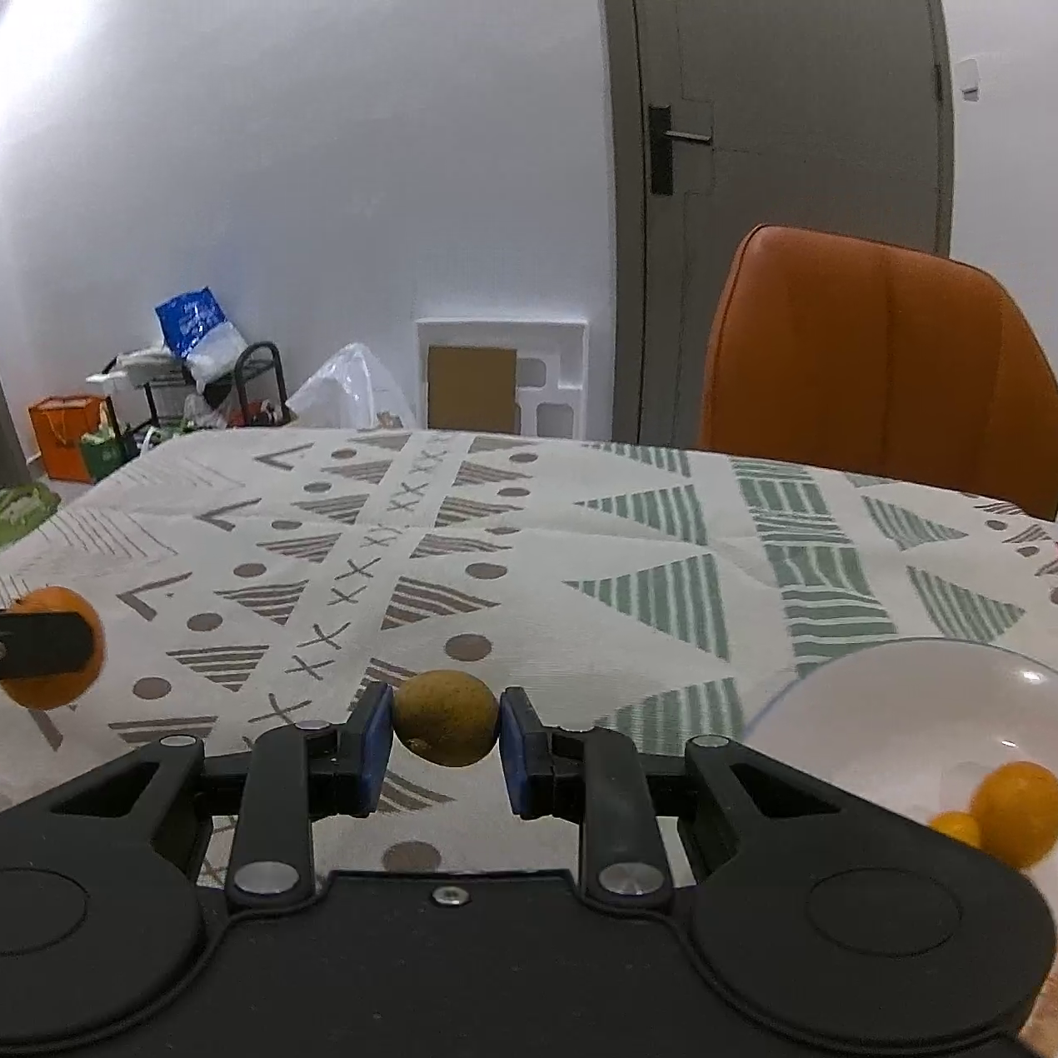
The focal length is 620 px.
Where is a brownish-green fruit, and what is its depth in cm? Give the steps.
Location: (443, 708)
Edge pixels: (445, 671), (445, 766)
Size in pixels = 766 − 671 = 95 px
Actual size ≈ 2.0 cm
Distance from the camera = focal length × actual size ÷ size in pixels = 620 × 2.0 ÷ 95 = 13.1 cm
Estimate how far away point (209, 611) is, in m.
0.286
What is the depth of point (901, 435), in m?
0.551
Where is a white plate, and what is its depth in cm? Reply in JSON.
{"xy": [906, 723], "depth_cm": 17.0}
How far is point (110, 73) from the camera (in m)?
1.366
